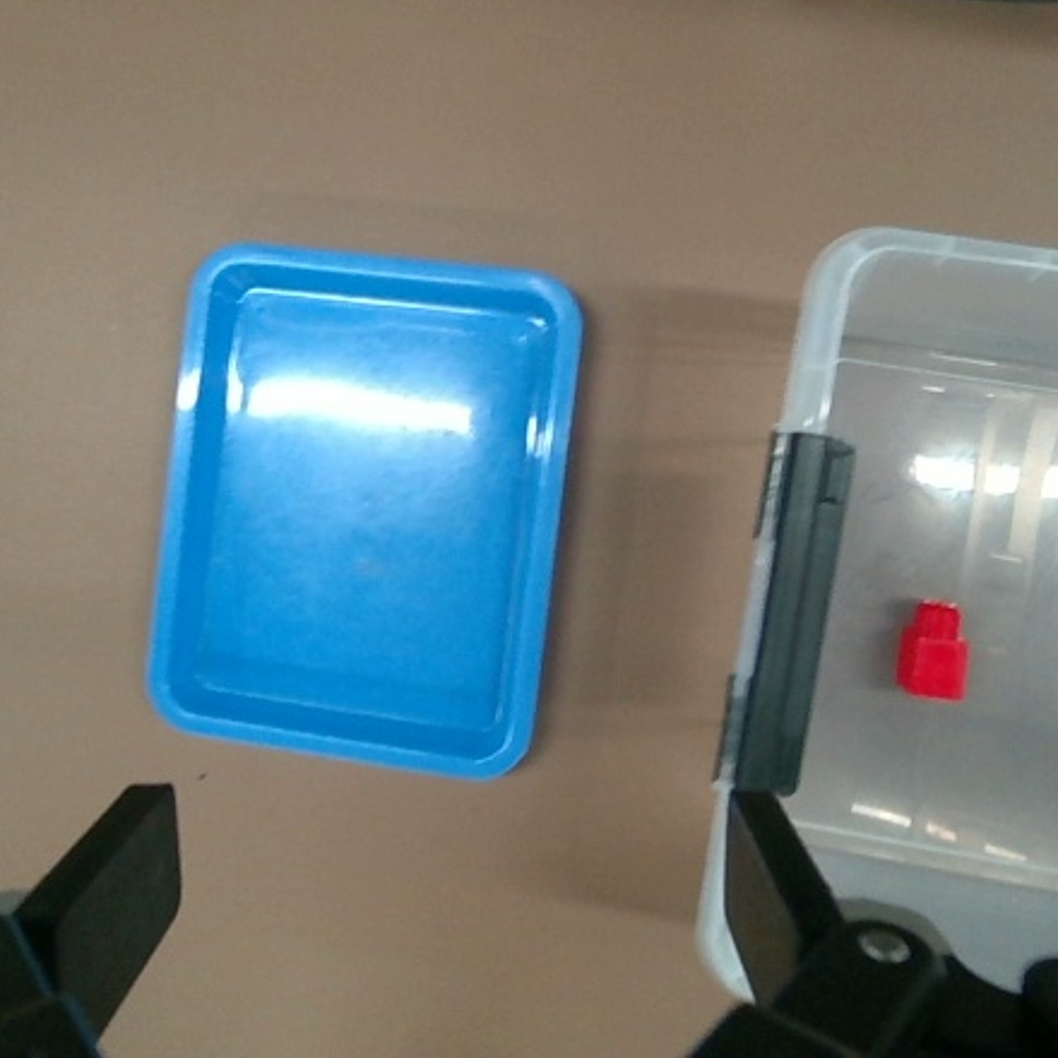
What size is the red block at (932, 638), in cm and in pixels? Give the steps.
Actual size ≈ 5.7 cm
Opposite edges: (932, 602), (932, 696)
Size in pixels = 696 - 602 = 94 px
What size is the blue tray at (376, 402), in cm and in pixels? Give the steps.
Actual size ≈ 32.6 cm
Opposite edges: (331, 752), (392, 261)
Size in pixels = √((392 - 331)² + (752 - 261)²) = 495 px
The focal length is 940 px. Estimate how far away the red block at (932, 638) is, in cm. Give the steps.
Depth = focal length · actual size / size in pixels = 940 · 5.7 / 94 = 57.0 cm
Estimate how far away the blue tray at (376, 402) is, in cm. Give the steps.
Depth = focal length · actual size / size in pixels = 940 · 32.6 / 495 = 61.9 cm
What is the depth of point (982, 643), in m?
0.595
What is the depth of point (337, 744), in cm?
61.8
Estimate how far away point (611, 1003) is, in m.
0.626
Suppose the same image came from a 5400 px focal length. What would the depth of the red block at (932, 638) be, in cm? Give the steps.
Depth = focal length · actual size / size in pixels = 5400 · 5.7 / 94 = 327.4 cm
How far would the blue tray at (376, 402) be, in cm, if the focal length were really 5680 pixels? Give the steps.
Depth = focal length · actual size / size in pixels = 5680 · 32.6 / 495 = 374.1 cm
